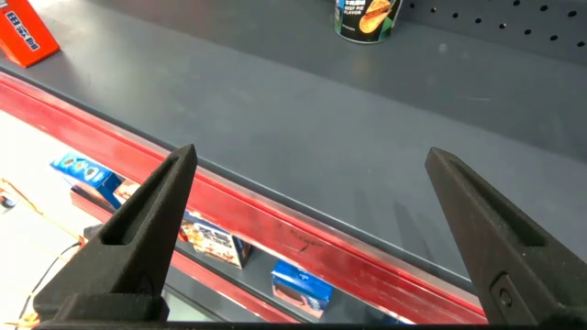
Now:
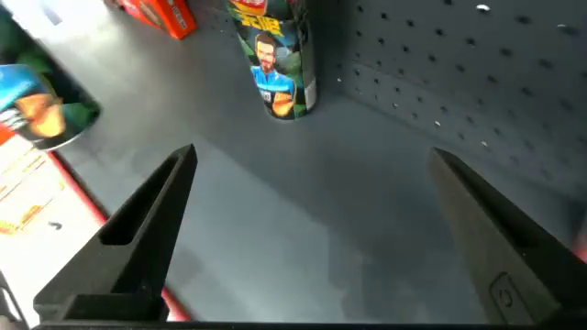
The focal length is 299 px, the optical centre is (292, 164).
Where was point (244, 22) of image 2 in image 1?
out of view
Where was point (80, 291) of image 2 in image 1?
on the gripper
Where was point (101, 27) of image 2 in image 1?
out of view
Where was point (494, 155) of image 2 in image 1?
[514, 37]
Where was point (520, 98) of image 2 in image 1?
out of view
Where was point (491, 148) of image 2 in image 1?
[511, 31]
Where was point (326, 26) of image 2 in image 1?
out of view
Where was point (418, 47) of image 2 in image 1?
out of view
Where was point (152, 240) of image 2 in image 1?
on the gripper
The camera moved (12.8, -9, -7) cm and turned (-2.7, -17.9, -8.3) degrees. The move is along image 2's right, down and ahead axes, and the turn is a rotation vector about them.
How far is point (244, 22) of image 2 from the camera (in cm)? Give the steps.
Same point in image 1: out of view, so can't triangulate
Depth ≈ 27.0 cm
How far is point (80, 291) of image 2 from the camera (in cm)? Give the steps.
Same point in image 1: it moves with the camera, so can't triangulate
Depth ≈ 6.2 cm
